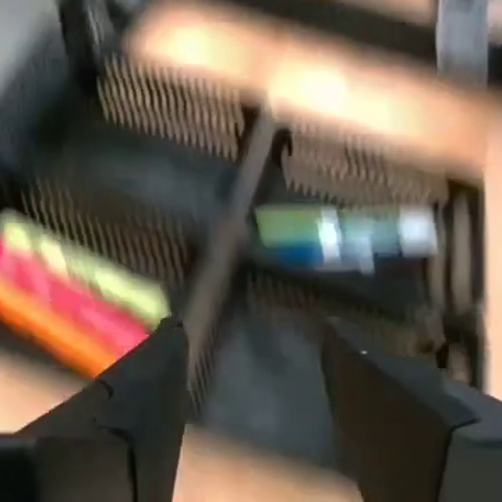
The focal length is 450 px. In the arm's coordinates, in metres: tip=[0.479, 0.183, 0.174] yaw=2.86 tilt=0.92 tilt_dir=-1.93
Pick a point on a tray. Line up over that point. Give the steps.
Tray: at (219, 265)
Going straight down, the gripper lands at: (195, 451)
Offset right in the picture: about 0.007 m
Offset up in the picture: about 0.090 m
Picture right, in the arm's axes = (cos(yaw), sin(yaw)) = (cos(2.86), sin(2.86)) = (-0.961, 0.278)
Picture up, in the arm's axes = (-sin(yaw), cos(yaw)) = (-0.278, -0.961)
Move = offset right * picture right + offset up * picture up = 0.007 * (-0.961, 0.278) + 0.090 * (-0.278, -0.961) = (-0.032, -0.085) m
New position = tip + move = (0.479, 0.183) + (-0.032, -0.085) = (0.447, 0.098) m
Length of the move = sqrt((-0.032)^2 + (-0.085)^2) = 0.091 m
Lined up to begin with (within 0.02 m)? 0.091 >= 0.02, so no
